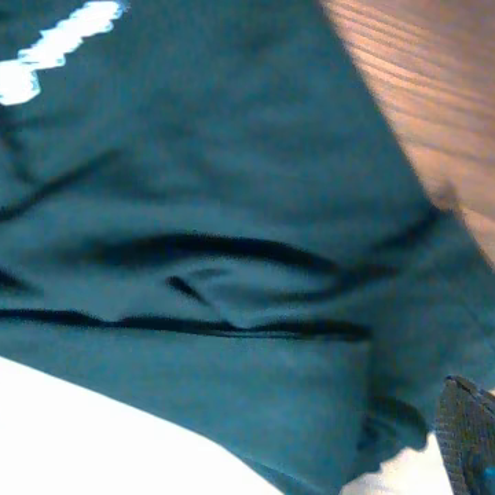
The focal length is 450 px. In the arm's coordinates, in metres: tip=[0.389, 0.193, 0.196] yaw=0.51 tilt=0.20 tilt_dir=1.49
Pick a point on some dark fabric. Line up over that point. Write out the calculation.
Dark fabric: at (162, 231)
Going straight down, the gripper lands at: (183, 216)
Gap right in the picture ≈ -0.013 m
Gap up in the picture ≈ -0.010 m
Picture right, in the arm's axes = (cos(yaw), sin(yaw)) = (cos(0.51), sin(0.51)) = (0.873, 0.488)
Picture up, in the arm's axes = (-sin(yaw), cos(yaw)) = (-0.488, 0.873)
Move = gap right * picture right + gap up * picture up = -0.013 * (0.873, 0.488) + (-0.010) * (-0.488, 0.873) = (-0.006, -0.015) m
Target = tip + move = (0.389, 0.193) + (-0.006, -0.015) = (0.383, 0.178) m
Distance to move = sqrt((-0.006)^2 + (-0.015)^2) = 0.016 m
Lined up before moving (within 0.02 m)? 0.016 < 0.02, so yes
